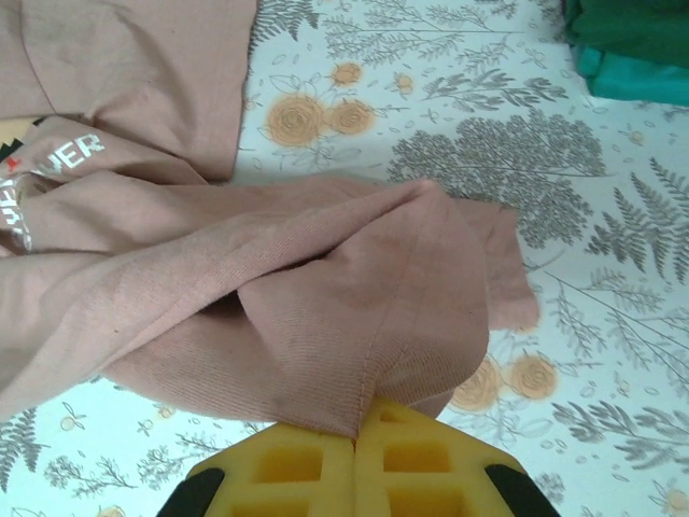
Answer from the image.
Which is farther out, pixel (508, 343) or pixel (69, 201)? Pixel (508, 343).
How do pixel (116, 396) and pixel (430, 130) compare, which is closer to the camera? Pixel (116, 396).
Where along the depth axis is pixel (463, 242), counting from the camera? 180 millimetres.
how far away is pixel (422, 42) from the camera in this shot 330 millimetres.
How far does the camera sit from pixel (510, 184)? 298 millimetres.
